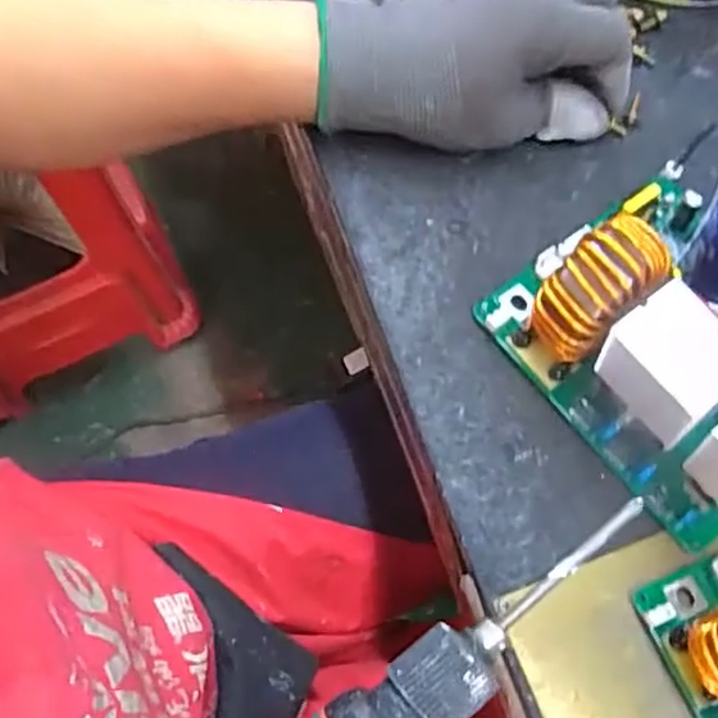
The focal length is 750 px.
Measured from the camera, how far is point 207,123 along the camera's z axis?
40.0 cm

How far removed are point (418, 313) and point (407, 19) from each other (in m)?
0.126

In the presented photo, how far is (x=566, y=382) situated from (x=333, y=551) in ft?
0.659

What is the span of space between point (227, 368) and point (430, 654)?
105.1 cm

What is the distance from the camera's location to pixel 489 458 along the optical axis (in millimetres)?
334

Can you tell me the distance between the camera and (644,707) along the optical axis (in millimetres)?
279

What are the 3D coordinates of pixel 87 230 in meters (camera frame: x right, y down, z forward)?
(-0.359, -0.150, 1.104)

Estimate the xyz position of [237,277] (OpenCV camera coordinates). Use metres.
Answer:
(-0.205, -0.117, 1.400)

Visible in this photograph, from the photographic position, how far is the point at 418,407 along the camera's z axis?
13.69 inches

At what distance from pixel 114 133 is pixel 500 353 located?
0.209 m

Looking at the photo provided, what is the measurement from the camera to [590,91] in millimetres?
400

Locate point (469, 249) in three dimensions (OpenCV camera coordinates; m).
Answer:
(0.056, -0.046, 0.385)

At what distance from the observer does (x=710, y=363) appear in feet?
0.889

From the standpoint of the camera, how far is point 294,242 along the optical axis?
4.537ft

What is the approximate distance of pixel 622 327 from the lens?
28.1 centimetres

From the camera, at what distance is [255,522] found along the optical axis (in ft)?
1.514

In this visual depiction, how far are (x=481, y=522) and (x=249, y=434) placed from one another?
0.229 meters

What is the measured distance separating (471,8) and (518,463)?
198 millimetres
